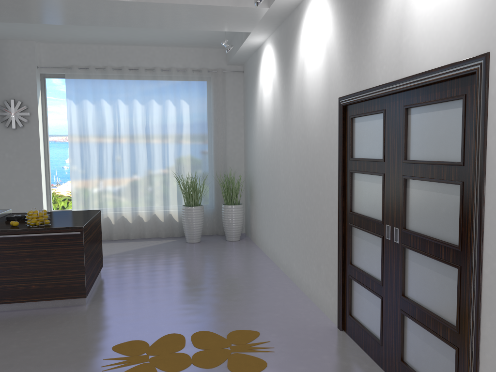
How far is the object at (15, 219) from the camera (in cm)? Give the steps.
Edge pixels: (6, 218), (25, 218)
Real size ≈ 23.1 cm
Apparent size = 25 − 6 = 19 px
Focal length ≈ 430 px
Depth = focal length × real size ÷ apparent size = 430 × 23.1 ÷ 19 = 522.8 cm
